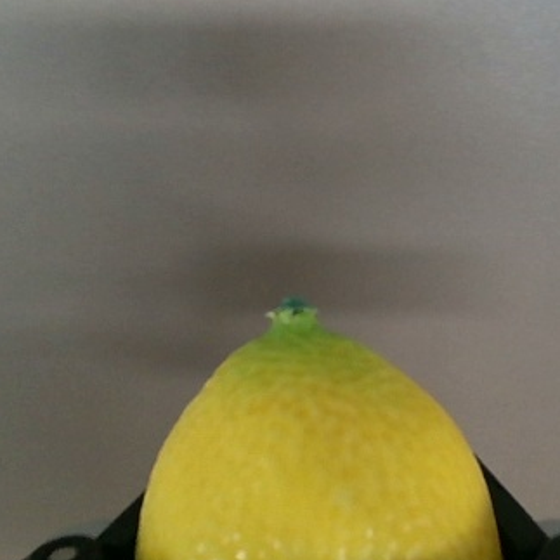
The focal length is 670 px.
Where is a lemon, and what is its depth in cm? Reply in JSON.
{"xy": [316, 507], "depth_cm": 9.7}
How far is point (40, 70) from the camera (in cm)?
27.5
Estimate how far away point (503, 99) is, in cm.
27.0
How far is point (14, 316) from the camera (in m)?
0.310
